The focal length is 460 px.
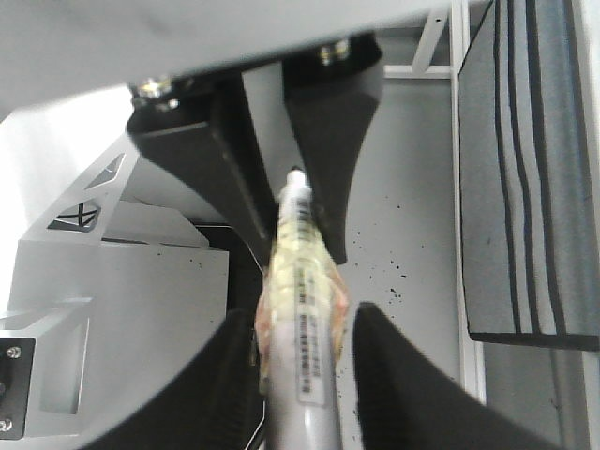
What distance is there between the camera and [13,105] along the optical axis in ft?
0.21

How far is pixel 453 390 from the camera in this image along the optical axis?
77 millimetres

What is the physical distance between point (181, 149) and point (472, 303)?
554 millimetres

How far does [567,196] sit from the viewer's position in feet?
1.22

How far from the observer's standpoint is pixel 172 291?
70.9 cm

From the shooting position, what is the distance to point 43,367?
36.9 cm

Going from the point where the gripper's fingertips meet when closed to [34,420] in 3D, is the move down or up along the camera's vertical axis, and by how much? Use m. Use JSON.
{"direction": "down", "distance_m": 0.125}

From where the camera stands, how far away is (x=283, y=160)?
1.14 m

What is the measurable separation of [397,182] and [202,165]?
1.03 m

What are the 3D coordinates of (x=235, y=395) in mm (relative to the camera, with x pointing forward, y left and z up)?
(89, 13, -35)

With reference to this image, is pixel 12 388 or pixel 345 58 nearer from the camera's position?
pixel 345 58

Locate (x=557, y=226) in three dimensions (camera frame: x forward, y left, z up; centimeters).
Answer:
(38.3, -21.0, -0.9)

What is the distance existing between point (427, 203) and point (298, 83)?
103.9cm

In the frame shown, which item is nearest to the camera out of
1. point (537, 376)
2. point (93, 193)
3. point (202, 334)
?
point (93, 193)

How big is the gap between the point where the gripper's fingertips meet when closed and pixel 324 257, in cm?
2.2

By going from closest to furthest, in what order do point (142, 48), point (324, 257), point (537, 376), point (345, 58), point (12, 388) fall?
point (142, 48) < point (345, 58) < point (324, 257) < point (12, 388) < point (537, 376)

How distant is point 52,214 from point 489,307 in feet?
1.54

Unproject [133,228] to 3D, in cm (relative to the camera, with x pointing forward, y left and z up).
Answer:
(76.5, 28.3, -2.2)

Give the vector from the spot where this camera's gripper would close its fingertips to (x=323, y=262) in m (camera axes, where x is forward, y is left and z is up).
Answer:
(0.006, -0.005, 0.019)

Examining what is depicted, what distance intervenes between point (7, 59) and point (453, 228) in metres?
1.08

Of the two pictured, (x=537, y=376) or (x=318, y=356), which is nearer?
(x=318, y=356)

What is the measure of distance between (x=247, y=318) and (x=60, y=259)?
1.546 feet

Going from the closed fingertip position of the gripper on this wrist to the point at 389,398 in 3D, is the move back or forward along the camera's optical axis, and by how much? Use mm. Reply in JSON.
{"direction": "back", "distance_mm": 36}

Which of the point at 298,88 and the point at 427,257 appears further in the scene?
the point at 427,257

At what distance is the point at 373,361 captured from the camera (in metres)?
0.09

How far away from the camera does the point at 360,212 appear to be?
1104mm

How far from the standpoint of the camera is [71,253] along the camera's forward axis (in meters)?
0.52
